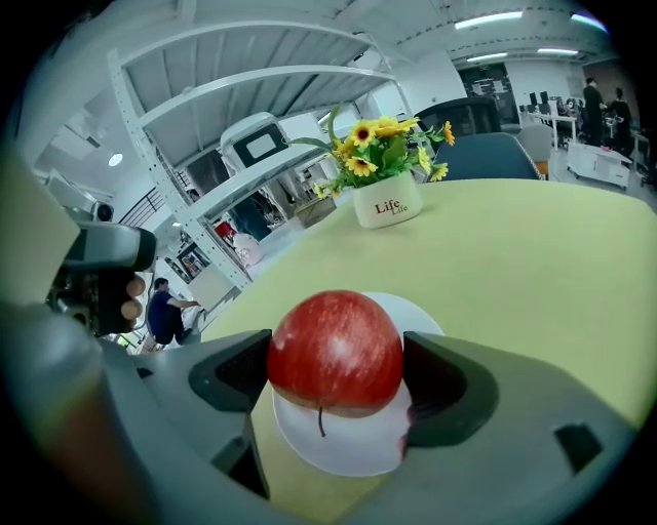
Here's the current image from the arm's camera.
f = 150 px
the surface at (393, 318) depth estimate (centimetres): 13
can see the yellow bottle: no
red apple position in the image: (336, 353)
